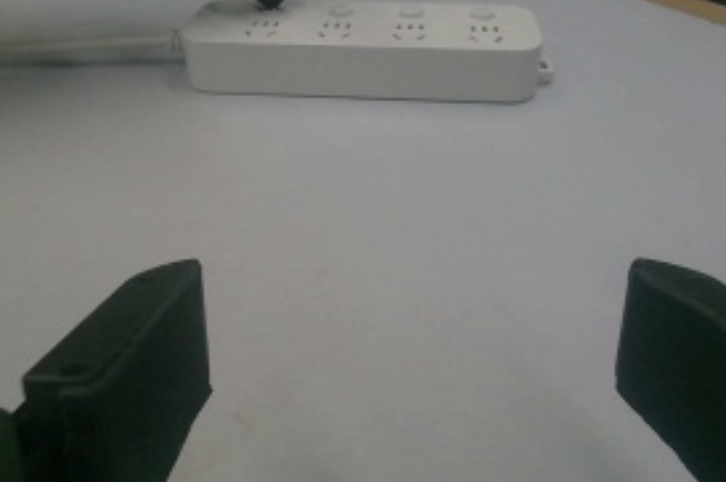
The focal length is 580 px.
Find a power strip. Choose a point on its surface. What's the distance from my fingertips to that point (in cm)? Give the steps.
Where the fingertips would meet: at (397, 290), depth ~ 11.2 cm
Power strip: at (359, 51), depth ~ 31.0 cm
Ahead = object depth - fingertip depth = 31.0 - 11.2 = 19.8 cm
Right of the fingertips ~ -0.5 cm
Down from the fingertips ~ -11.7 cm
Total distance = sqrt(ahead**2 + right**2 + down**2) = sqrt(19.8**2 + (-0.5)**2 + (-11.7)**2) = 23.0 cm
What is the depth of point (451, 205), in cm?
25.6
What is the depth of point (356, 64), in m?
0.314
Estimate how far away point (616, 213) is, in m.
0.252
